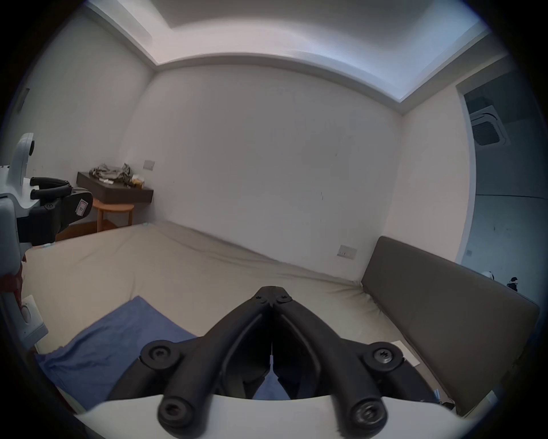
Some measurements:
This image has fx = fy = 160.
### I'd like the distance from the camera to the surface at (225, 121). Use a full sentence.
From the lens, the surface at (225, 121) is about 4.2 feet away.

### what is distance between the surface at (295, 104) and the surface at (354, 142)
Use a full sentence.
Going straight from the surface at (295, 104) to the surface at (354, 142) covers 2.1 feet.

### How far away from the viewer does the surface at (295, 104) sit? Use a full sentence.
The surface at (295, 104) lies at roughly 4.1 feet from the camera.

